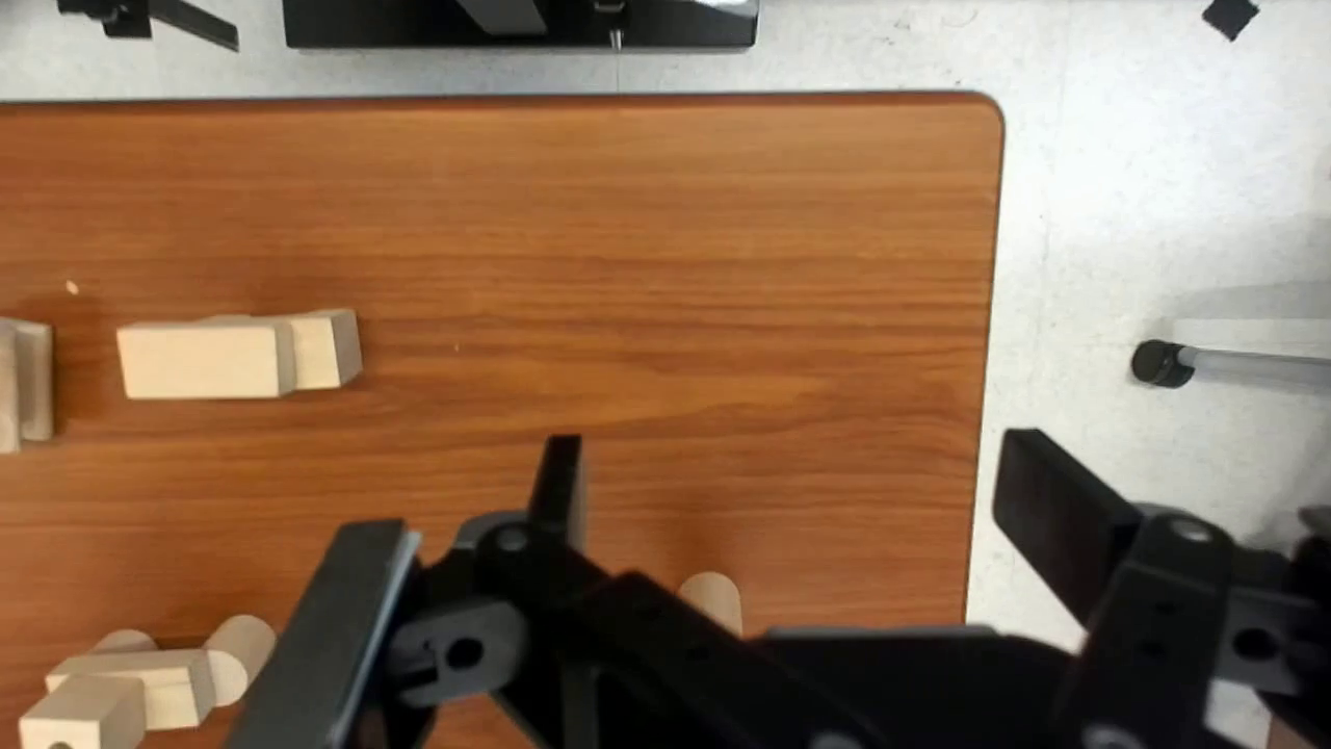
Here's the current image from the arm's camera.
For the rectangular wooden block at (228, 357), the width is 0.031 meters.
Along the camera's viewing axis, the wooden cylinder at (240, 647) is 0.352 meters out.
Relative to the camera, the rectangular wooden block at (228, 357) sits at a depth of 0.296 meters.
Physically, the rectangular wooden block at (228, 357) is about 0.065 meters in length.
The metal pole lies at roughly 1.111 meters from the camera.
